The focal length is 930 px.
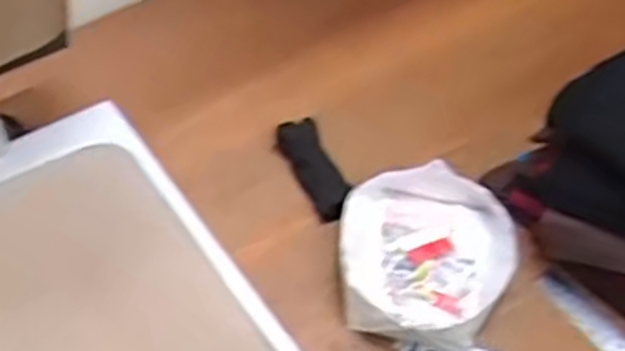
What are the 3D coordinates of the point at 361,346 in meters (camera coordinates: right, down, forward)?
(0.046, 0.162, 0.882)

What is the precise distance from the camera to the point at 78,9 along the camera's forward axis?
2468 mm

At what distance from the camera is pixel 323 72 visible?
1.21 m

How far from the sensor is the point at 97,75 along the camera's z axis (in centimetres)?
113.9

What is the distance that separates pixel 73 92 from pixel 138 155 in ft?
0.81

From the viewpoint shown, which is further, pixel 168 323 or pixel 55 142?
pixel 55 142

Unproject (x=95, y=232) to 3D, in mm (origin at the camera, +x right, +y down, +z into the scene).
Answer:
(-189, 49, 806)

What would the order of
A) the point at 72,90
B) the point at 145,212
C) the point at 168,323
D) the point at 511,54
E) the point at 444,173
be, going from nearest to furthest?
the point at 168,323 < the point at 145,212 < the point at 444,173 < the point at 72,90 < the point at 511,54

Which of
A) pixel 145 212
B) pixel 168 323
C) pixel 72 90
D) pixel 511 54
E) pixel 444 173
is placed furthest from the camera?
pixel 511 54

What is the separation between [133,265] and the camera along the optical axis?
80.2 cm

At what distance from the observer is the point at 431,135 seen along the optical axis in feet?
4.18

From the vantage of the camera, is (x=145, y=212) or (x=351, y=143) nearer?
(x=145, y=212)

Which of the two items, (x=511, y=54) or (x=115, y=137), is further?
(x=511, y=54)

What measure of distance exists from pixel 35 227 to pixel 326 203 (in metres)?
0.32

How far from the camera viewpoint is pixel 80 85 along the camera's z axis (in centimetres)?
112.9

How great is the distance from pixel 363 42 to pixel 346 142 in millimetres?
151

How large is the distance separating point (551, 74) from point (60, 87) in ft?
2.12

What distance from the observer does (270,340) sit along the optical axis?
798mm

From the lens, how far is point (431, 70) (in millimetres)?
1240

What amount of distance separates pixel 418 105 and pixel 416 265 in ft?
1.24

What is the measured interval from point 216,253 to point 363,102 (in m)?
0.45

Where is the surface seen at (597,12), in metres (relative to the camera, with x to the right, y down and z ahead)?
(0.396, -0.226, 1.304)

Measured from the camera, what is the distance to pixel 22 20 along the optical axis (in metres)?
0.89
